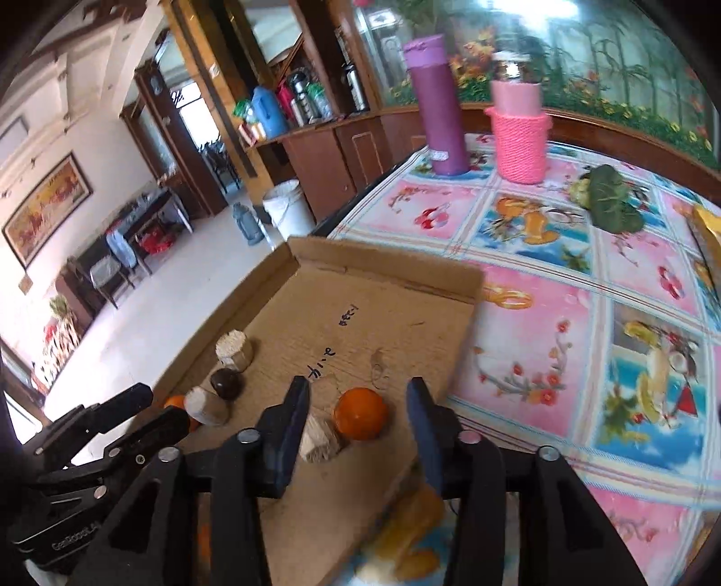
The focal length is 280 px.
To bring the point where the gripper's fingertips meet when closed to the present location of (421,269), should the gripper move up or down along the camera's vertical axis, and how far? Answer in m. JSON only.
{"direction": "up", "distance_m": 0.069}

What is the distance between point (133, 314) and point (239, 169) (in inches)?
70.77

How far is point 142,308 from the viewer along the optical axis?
214.5 cm

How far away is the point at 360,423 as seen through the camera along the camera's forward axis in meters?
0.143

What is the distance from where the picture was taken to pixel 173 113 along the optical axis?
2.191 m

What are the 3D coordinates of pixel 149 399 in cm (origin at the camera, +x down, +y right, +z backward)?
(6.2, -14.5, -14.7)

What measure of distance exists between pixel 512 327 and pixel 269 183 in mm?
2100

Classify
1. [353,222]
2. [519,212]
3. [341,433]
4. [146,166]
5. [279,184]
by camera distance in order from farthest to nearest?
[146,166]
[279,184]
[353,222]
[519,212]
[341,433]

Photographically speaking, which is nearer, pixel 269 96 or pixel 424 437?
pixel 424 437

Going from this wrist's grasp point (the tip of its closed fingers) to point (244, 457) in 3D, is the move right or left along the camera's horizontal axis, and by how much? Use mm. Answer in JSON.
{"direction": "left", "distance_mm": 32}

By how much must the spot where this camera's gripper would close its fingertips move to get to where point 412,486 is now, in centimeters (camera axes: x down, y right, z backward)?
(6.3, 3.1, -0.3)

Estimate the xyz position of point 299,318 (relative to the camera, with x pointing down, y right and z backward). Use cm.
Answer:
(0.7, -5.1, -24.6)

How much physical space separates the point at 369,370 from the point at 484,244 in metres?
0.167

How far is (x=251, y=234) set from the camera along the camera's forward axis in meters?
2.032

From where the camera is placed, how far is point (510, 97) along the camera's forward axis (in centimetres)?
22.2

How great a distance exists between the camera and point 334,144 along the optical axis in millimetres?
1232

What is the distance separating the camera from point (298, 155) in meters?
1.422

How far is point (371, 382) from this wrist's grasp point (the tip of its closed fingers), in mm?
57

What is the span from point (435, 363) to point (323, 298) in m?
0.121

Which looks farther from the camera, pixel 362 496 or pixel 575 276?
pixel 575 276

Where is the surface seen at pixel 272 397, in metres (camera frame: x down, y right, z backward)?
(0.066, -0.064, -0.196)

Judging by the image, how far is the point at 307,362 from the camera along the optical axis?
21.0 centimetres

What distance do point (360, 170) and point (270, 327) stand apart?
1.350 m

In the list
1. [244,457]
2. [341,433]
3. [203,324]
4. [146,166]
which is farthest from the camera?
[146,166]

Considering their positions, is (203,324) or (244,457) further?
(203,324)

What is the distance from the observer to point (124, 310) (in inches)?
91.58

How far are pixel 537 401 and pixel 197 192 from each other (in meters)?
3.887
